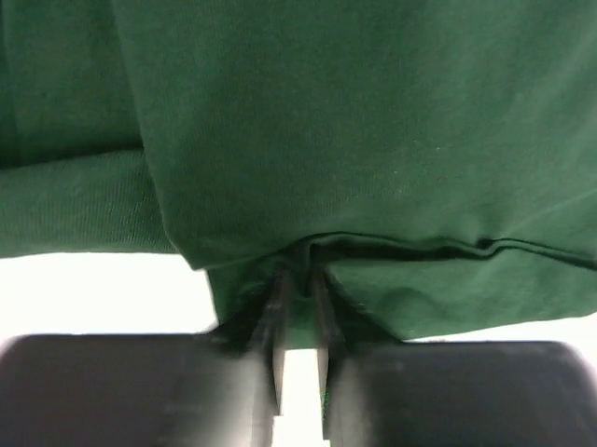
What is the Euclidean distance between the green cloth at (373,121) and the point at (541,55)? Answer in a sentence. The green cloth at (373,121) and the point at (541,55) are 4.9 cm apart.
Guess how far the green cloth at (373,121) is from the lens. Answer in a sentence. The distance from the camera to the green cloth at (373,121) comes out to 10.2 cm.
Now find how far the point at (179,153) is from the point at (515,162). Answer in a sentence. The segment joining the point at (515,162) and the point at (179,153) has a length of 10.4 cm.
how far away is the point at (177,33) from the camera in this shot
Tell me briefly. The point at (177,33) sits 8.7 cm from the camera.
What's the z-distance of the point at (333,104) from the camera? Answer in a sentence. Seen from the camera, the point at (333,104) lies at a depth of 9.9 cm.
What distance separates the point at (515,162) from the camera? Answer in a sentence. Looking through the camera, the point at (515,162) is about 11.7 cm away.
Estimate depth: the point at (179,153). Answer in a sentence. Relative to the camera, the point at (179,153) sits at a depth of 10.0 cm.
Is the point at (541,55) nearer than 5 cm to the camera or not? no
